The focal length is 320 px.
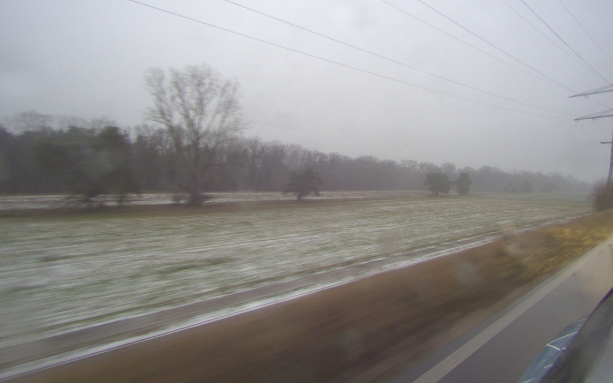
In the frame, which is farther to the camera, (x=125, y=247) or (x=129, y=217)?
(x=129, y=217)

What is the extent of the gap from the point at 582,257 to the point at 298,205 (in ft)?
185

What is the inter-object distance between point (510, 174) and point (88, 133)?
164 feet

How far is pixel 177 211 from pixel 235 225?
620 inches

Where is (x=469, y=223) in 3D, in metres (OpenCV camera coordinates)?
(20.64, 4.22, 39.09)

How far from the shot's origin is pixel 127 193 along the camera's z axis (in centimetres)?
5051

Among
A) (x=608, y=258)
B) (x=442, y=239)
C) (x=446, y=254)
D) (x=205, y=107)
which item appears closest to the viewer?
(x=205, y=107)

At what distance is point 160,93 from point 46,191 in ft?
326

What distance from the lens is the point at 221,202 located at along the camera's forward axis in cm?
6322

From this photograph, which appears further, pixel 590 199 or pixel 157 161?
pixel 157 161

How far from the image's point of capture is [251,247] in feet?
74.2

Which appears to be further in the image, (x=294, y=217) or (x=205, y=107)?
(x=294, y=217)

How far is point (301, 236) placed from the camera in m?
27.9

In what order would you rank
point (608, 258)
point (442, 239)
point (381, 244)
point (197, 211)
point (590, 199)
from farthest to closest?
point (197, 211) > point (590, 199) > point (442, 239) > point (381, 244) > point (608, 258)

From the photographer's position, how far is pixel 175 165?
2073 inches

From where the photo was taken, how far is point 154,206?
166 ft

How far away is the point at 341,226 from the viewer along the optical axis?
115ft

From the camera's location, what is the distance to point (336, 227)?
3459 cm

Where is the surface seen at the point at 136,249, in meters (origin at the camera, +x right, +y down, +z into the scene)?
(-11.32, 4.04, 21.62)

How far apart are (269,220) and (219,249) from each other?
18056 mm

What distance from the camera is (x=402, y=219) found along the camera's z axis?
4310 centimetres

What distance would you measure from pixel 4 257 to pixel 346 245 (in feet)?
71.4

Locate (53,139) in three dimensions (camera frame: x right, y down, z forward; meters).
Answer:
(-31.38, -5.83, 39.98)
